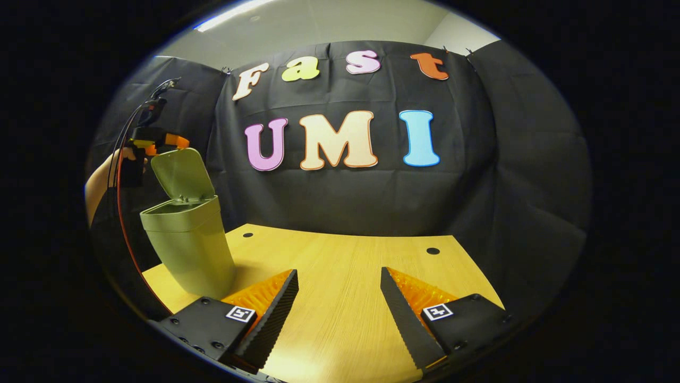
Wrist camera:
Is it more than 150 centimetres from the camera to the surface at (x=265, y=201)? (yes/no)
Answer: No
How far off is the surface at (x=212, y=140) from whoever took this picture? Reply in plain English.
Answer: 90.2 centimetres or so.
Quick one: the surface at (x=341, y=174) or the surface at (x=219, y=120), which is farther out from the camera? Reply in plain English.
Answer: The surface at (x=219, y=120) is further.
the depth at the surface at (x=449, y=177)? Reply in plain English.
Answer: Looks like 62.5 centimetres.
am i right that the surface at (x=269, y=159) is further from camera than the surface at (x=442, y=184)
(yes/no)
Answer: Yes
Could you work out the distance between the surface at (x=449, y=177) and the surface at (x=269, y=159)? Reply in plain English.
Answer: About 85.3 centimetres apart.
Give an estimate of the distance between the surface at (x=265, y=201) and the surface at (x=219, y=120). Reply in plain English.
Answer: Around 78.1 centimetres, point to point.
